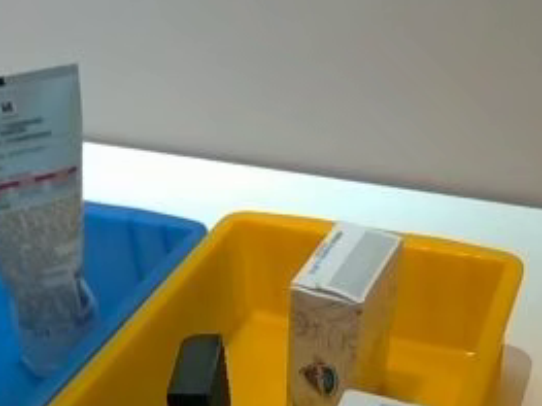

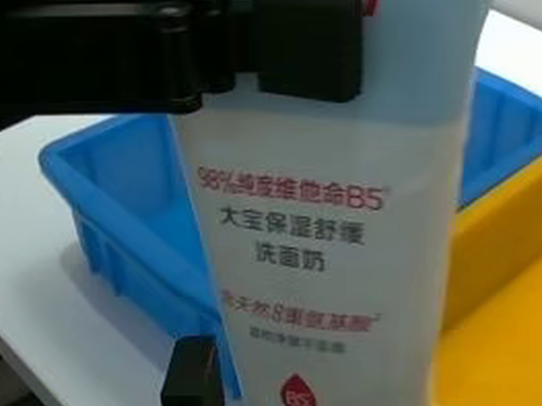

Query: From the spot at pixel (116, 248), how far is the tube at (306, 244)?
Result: Around 232 millimeters
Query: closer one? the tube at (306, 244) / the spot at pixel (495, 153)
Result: The tube at (306, 244)
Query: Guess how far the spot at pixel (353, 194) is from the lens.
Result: Around 160 millimeters
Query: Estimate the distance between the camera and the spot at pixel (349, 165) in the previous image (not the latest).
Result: Around 641 millimeters
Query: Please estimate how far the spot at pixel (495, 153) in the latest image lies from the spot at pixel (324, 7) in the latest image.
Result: Around 359 millimeters
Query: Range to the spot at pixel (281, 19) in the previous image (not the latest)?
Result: Around 607 millimeters
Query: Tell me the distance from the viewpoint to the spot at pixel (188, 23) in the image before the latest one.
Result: Around 644 millimeters
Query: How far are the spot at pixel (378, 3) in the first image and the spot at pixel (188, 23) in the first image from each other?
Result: Around 157 millimeters
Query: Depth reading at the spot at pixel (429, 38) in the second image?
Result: Around 142 millimeters
